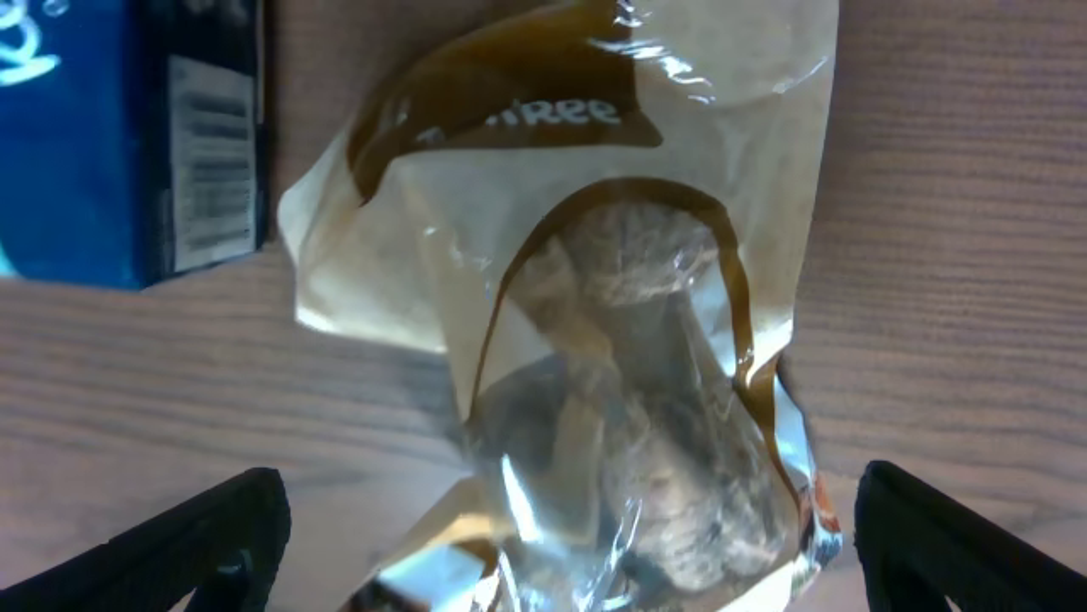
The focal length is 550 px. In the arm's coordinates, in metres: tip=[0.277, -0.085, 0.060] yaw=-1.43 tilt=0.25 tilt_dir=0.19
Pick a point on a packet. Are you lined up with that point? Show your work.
Packet: at (629, 340)
Going straight down, the gripper lands at: (544, 479)
Error right in the picture ≈ 0.017 m
Error up in the picture ≈ 0.022 m
Picture right, in the arm's axes = (cos(yaw), sin(yaw)) = (cos(-1.43), sin(-1.43)) = (0.140, -0.990)
Picture up, in the arm's axes = (-sin(yaw), cos(yaw)) = (0.990, 0.140)
Move = error right × picture right + error up × picture up = 0.017 × (0.140, -0.990) + 0.022 × (0.990, 0.140) = (0.024, -0.014) m
New position = tip + move = (0.277, -0.085) + (0.024, -0.014) = (0.301, -0.099) m
Distance to move = √(0.024² + (-0.014)²) = 0.028 m
Lined up (within 0.02 m)? 0.028 ≥ 0.02, so no
